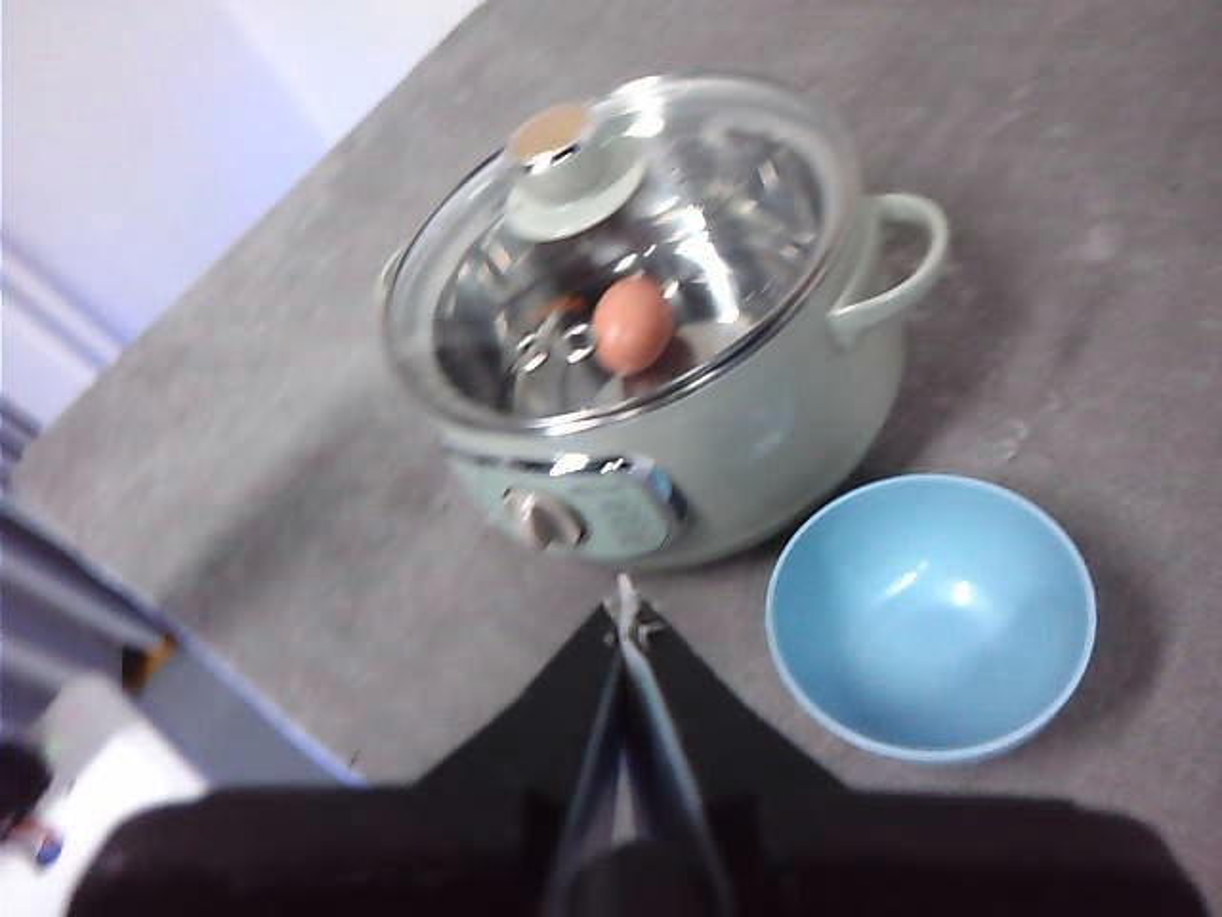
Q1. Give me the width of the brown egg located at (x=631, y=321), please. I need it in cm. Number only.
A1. 4.4

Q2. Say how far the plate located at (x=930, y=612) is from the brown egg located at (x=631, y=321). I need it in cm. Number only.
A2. 20.2

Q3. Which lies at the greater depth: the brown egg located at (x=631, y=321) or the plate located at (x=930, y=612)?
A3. brown egg

